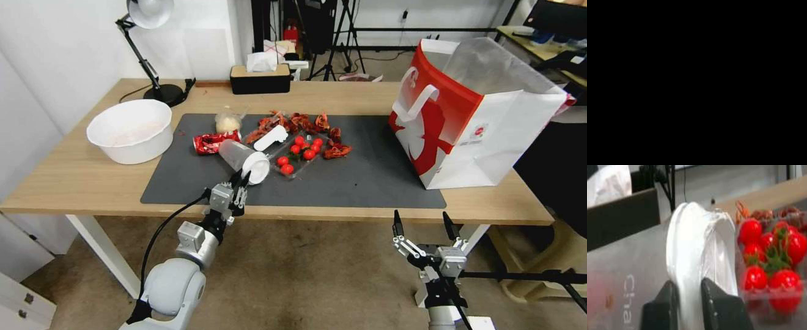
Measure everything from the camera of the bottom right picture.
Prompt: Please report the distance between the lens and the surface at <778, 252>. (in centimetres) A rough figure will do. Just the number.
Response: 27

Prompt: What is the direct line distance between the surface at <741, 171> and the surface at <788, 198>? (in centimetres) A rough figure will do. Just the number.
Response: 246

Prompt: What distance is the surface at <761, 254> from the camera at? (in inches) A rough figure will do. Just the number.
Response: 11

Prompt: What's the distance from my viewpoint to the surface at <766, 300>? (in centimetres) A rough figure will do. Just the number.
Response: 20

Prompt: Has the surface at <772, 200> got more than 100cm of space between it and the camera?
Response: no

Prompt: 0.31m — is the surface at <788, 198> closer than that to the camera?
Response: no

